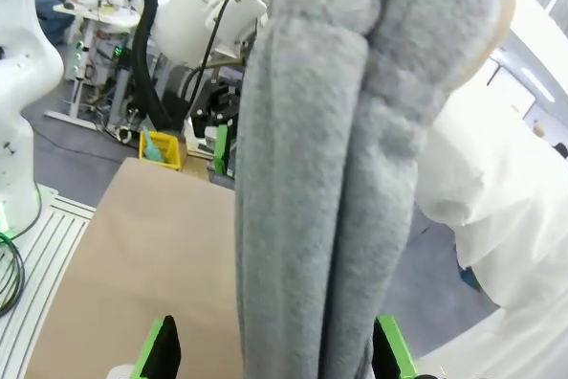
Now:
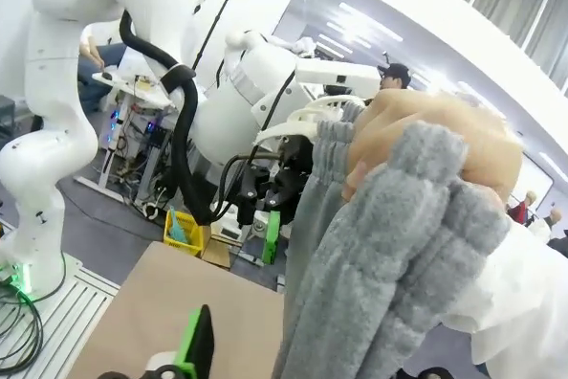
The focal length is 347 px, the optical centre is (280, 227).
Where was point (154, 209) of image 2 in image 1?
[127, 132]
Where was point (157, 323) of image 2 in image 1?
[136, 239]
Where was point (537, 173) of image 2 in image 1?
[520, 88]
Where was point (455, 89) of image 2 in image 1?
hidden
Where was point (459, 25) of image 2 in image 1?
out of view
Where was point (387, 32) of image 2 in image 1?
out of view
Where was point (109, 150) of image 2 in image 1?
[77, 80]
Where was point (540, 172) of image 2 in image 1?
[523, 88]
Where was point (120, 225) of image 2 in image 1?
[94, 153]
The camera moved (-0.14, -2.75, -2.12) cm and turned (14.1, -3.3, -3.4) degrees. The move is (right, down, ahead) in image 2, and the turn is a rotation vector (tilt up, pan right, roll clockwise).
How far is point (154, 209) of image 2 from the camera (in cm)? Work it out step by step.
Same point in image 1: (127, 132)
Lens distortion: too large to triangulate
Estimated depth ≈ 237.4 cm
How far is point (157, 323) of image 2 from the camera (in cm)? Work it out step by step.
Same point in image 1: (136, 239)
Lens distortion: too large to triangulate
Estimated depth ≈ 64.6 cm
